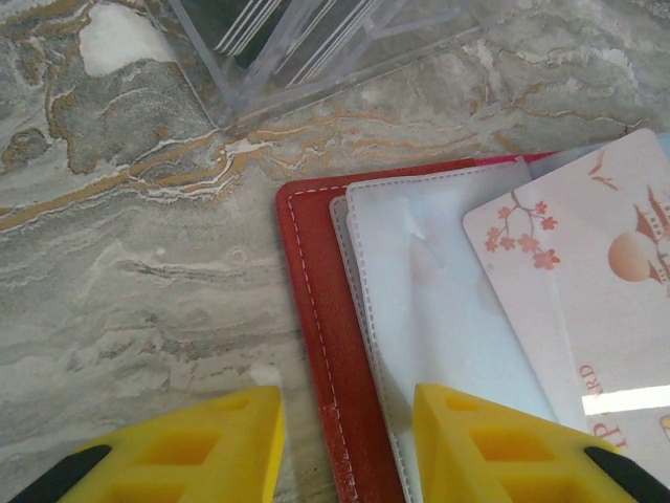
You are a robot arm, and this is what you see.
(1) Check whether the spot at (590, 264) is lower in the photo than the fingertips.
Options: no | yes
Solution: no
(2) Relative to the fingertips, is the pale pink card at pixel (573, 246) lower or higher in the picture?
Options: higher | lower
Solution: higher
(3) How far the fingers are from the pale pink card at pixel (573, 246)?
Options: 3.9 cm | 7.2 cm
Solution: 7.2 cm
